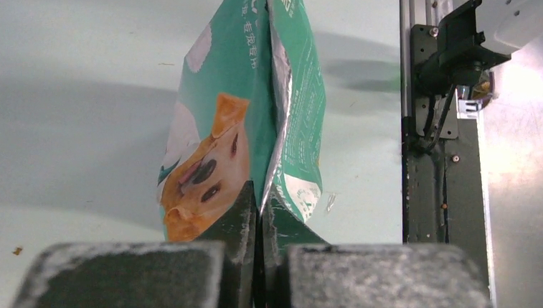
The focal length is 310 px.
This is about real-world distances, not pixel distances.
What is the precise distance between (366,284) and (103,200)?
0.49 meters

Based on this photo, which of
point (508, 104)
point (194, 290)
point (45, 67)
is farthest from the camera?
point (508, 104)

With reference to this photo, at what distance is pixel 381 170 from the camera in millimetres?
484

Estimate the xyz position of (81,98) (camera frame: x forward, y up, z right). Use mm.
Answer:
(477, 87, -301)

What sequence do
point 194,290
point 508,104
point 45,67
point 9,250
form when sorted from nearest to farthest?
point 194,290, point 9,250, point 45,67, point 508,104

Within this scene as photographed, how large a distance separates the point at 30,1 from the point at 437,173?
73.0cm

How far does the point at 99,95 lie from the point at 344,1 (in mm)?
445

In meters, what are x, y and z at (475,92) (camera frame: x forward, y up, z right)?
(0.516, 0.102, 0.341)

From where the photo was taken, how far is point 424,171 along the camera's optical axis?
1.591ft

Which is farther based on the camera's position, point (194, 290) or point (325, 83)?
point (325, 83)

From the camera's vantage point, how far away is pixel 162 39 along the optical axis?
50.7 centimetres

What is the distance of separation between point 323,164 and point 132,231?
0.30m

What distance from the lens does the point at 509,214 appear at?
481 millimetres

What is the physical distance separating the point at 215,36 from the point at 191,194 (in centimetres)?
11.6

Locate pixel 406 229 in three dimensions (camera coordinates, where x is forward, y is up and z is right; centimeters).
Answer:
(46.8, -11.3, 20.3)

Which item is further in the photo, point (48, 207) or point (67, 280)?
point (48, 207)

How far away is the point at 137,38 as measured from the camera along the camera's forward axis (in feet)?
1.65

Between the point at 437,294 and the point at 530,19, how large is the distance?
1.387 ft

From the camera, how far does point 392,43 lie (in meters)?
0.53

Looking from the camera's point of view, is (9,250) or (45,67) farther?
(45,67)

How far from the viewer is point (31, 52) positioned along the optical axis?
1.601ft

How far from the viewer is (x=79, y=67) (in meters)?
0.49

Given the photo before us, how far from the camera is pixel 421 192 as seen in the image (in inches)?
18.82
